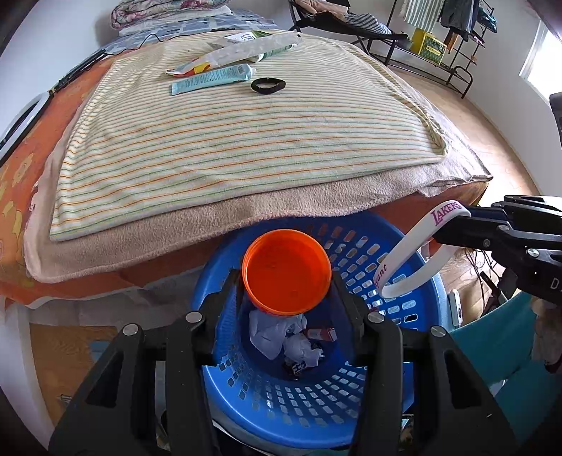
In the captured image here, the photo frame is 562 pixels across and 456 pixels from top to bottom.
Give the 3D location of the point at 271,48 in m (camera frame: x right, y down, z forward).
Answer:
(-0.015, -0.248, 0.229)

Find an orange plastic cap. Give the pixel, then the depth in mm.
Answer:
[287,272], 120 mm

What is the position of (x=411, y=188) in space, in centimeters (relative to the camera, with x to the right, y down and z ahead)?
(12.7, -3.8, 18.5)

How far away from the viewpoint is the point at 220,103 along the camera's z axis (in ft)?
0.65

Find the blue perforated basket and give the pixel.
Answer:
(357, 404)

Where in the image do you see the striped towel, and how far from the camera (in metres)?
(246,137), 0.180 metres

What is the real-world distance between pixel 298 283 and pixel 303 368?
31.6 centimetres

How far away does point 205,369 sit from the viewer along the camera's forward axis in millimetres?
141

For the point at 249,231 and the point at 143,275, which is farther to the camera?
the point at 143,275

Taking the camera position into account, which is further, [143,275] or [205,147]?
[143,275]

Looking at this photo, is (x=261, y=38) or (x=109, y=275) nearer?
(x=109, y=275)

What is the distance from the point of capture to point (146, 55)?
0.27 meters

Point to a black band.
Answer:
(267, 86)

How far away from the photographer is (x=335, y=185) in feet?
0.57

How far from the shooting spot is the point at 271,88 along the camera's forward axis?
8.26 inches

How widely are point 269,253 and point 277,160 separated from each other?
0.280 ft

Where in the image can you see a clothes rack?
(461, 69)

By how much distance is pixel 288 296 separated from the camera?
0.355ft

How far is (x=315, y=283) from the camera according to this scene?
112mm

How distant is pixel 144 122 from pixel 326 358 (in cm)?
46.1

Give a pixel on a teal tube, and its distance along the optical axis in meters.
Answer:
(210,79), 0.212 meters

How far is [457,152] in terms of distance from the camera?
0.26m

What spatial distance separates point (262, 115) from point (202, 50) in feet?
0.86
